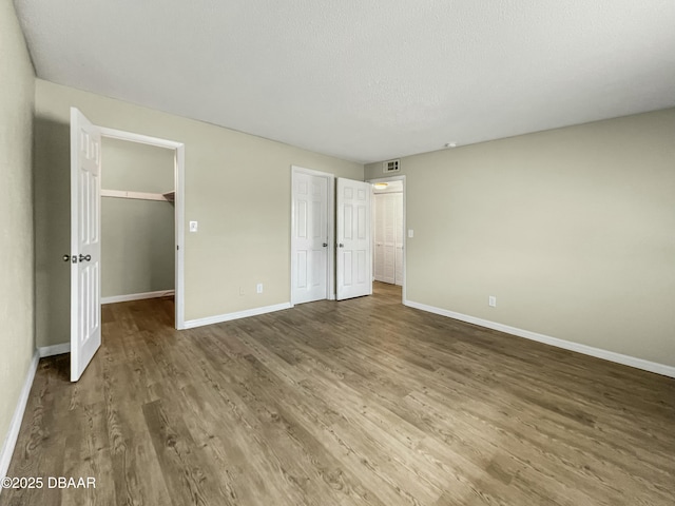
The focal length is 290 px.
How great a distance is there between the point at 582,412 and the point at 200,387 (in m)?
2.78

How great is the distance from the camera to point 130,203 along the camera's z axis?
492cm

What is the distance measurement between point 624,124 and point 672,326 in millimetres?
1953

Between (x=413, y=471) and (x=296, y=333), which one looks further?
(x=296, y=333)

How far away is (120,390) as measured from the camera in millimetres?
2135

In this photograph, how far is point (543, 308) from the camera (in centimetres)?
337

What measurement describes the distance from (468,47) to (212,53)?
1.76m

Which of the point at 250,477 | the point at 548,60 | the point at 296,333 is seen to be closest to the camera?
the point at 250,477

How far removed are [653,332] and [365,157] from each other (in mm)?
4089

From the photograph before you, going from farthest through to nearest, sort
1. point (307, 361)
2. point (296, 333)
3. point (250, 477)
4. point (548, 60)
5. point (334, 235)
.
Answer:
point (334, 235)
point (296, 333)
point (307, 361)
point (548, 60)
point (250, 477)

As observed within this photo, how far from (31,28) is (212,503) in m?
2.98

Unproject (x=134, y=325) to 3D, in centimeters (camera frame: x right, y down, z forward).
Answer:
(-253, 90, 359)

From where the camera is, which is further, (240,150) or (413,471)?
(240,150)

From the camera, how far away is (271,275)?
13.8ft

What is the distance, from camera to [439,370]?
2584 mm

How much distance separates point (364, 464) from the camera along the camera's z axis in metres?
1.51

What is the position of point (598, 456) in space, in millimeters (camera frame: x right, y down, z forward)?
(1455, 1137, 1604)

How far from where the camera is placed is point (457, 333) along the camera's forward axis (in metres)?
3.55

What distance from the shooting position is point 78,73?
2.37 metres

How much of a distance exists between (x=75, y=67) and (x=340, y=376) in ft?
10.8

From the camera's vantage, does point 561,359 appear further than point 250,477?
Yes

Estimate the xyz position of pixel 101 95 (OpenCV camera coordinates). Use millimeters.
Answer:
(-2269, -1518, 2771)

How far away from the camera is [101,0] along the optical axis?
1.61 metres
